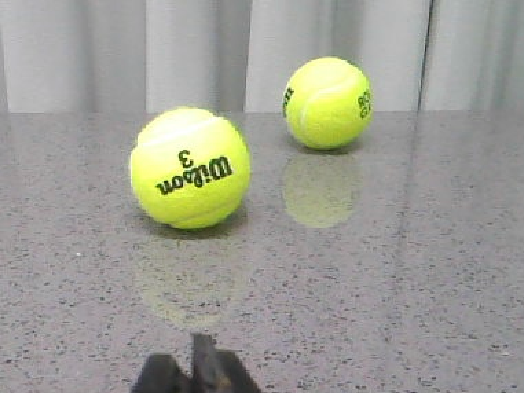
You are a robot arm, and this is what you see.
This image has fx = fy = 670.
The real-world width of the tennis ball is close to seven centimetres.
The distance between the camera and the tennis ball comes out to thirty-five centimetres.
